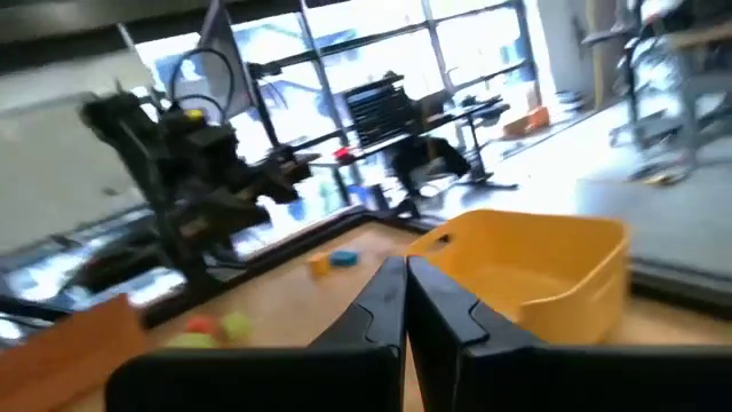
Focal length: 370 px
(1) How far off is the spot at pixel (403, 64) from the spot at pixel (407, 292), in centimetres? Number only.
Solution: 433.5
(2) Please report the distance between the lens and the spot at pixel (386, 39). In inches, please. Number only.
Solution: 157.0
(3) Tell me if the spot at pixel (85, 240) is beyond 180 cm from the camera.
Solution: yes
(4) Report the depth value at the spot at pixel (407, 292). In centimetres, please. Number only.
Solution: 8.4
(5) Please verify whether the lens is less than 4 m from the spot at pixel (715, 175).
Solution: yes
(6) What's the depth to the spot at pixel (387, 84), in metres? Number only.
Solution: 2.503
